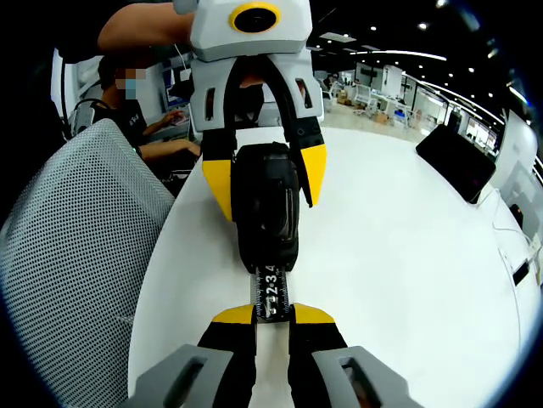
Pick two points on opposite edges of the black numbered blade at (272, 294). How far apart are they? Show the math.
True size ~ 2.3 cm
Opposite edges: (255, 294), (287, 294)
Size in pixels = 287 - 255 = 32 px
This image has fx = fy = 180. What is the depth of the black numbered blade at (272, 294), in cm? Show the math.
Depth = focal length * true size / size in pixels = 180 * 2.3 / 32 = 12.9 cm
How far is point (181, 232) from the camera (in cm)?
18.2
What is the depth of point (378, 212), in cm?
19.7
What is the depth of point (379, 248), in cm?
16.1
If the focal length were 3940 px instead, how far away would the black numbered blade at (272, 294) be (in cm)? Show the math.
Depth = focal length * true size / size in pixels = 3940 * 2.3 / 32 = 283.2 cm
